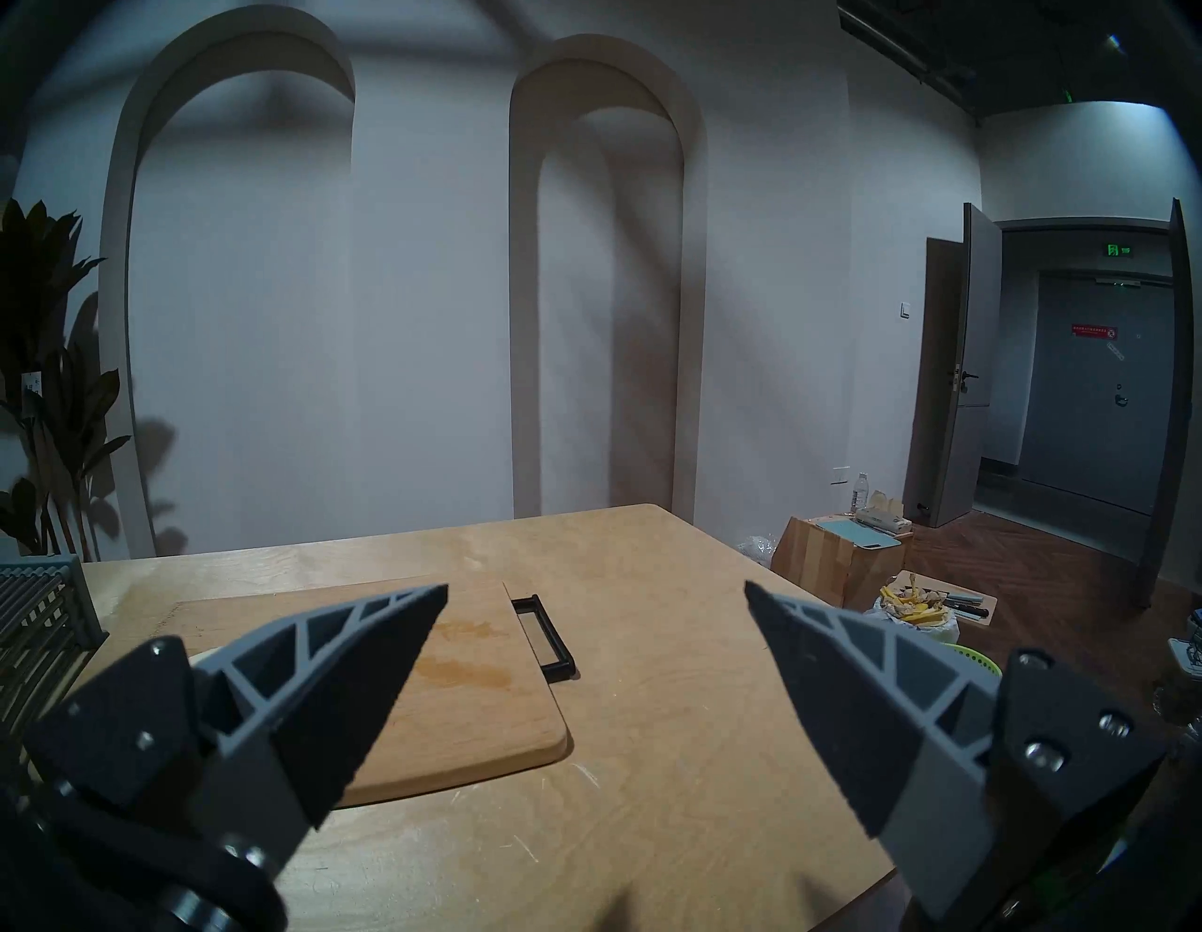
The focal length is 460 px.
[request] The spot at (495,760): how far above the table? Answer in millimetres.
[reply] 16 mm.
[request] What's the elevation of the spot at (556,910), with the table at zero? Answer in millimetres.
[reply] 0 mm.
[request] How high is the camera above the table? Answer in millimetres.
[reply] 247 mm.
